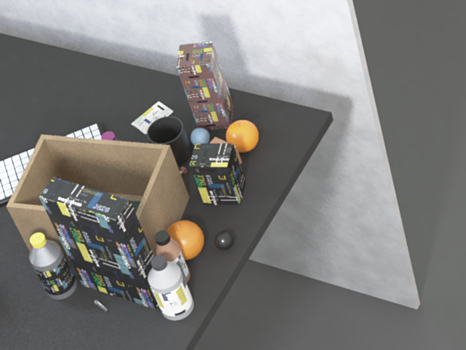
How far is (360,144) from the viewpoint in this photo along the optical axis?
142.95 inches

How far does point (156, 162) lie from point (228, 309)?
1130 millimetres

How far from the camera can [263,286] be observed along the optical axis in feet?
13.96

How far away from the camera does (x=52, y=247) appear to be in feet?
10.11

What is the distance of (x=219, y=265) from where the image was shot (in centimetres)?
312.5

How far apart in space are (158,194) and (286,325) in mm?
1144

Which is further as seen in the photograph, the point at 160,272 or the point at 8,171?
the point at 8,171

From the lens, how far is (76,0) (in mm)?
3757

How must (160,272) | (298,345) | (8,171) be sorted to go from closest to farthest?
1. (160,272)
2. (8,171)
3. (298,345)

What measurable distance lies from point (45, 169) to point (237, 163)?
0.42 meters

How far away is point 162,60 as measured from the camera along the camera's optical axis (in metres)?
3.77

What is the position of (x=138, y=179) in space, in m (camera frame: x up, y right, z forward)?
(-0.010, -0.202, 3.252)

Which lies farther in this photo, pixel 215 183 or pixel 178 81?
pixel 178 81

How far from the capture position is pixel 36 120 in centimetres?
353.1

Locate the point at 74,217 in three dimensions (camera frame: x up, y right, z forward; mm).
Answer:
(-83, -308, 2951)

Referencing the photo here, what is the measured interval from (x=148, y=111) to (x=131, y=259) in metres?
0.59

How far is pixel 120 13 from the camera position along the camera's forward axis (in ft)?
12.16
